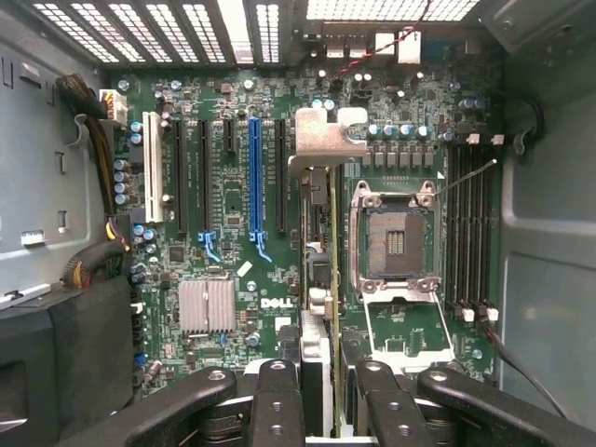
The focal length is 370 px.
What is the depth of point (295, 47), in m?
0.283
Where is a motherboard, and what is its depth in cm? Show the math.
Position in the image: (235, 237)
Edges: (133, 223), (498, 208)
Apparent size = √((498 − 133)² + (223 − 208)²) = 365 px
Actual size ≈ 30.4 cm
Distance from the camera = focal length × actual size ÷ apparent size = 370 × 30.4 ÷ 365 = 30.8 cm
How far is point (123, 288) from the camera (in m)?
0.271
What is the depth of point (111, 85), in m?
0.291
